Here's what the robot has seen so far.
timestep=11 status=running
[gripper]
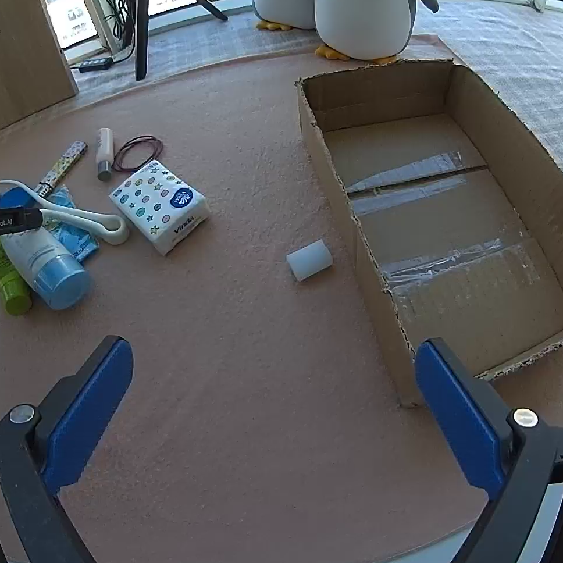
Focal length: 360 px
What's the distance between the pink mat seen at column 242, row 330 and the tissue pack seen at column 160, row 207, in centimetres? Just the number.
11.3
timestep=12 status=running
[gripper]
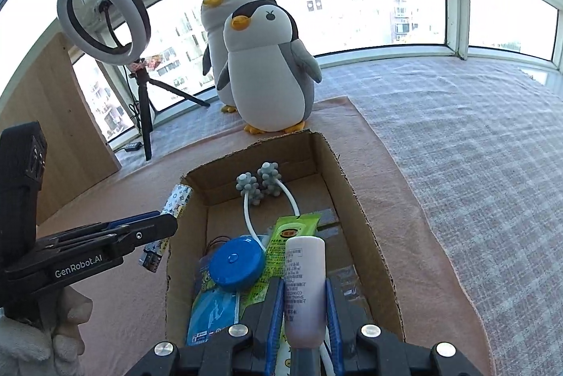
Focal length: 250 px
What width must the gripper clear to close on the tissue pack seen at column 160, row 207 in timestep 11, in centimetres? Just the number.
5.4
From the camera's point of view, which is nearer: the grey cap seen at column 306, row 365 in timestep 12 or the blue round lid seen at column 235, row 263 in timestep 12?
grey cap
